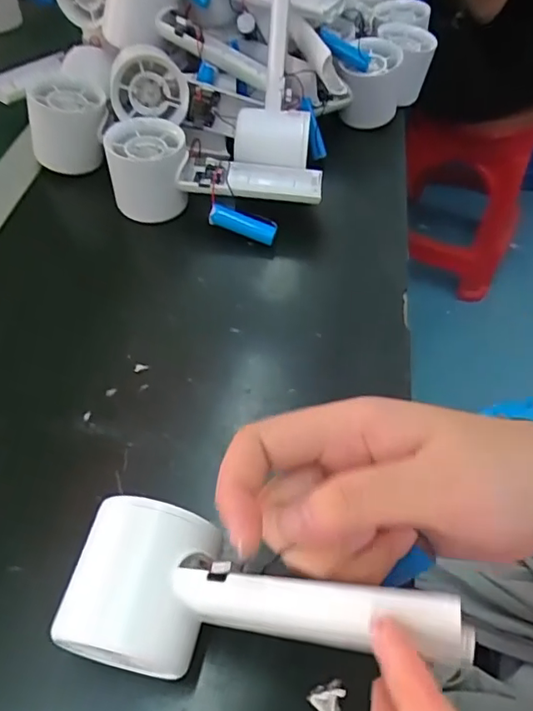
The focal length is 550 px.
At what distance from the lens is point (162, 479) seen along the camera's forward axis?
0.291m

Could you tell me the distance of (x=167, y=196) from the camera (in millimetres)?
411

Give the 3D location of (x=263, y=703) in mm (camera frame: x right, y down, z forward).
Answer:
(-1, 147, 234)

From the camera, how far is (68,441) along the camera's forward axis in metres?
0.307

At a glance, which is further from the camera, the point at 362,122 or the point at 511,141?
the point at 511,141

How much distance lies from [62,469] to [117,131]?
0.820 ft

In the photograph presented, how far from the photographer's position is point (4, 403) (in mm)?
319

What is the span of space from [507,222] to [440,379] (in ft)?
1.619

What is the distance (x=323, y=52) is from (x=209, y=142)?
0.119 m

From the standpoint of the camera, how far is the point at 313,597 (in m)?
0.188

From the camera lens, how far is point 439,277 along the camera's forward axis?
4.652 ft

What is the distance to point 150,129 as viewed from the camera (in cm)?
41.2

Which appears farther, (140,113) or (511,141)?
(511,141)

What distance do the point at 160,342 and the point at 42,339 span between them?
75 millimetres

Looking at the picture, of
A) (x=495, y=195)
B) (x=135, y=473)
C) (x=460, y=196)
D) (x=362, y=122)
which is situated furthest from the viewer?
(x=460, y=196)

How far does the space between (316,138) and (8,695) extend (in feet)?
1.403

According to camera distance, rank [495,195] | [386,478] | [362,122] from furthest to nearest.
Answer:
[495,195], [362,122], [386,478]

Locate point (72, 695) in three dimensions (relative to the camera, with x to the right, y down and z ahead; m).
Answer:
(-0.081, 0.142, 0.230)

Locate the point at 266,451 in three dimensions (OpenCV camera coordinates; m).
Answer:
(0.000, 0.033, 0.192)

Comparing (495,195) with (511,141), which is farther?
(495,195)

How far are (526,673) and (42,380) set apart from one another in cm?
35.4

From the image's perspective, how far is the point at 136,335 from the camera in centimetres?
34.9

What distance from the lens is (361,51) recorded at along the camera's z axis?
0.481m
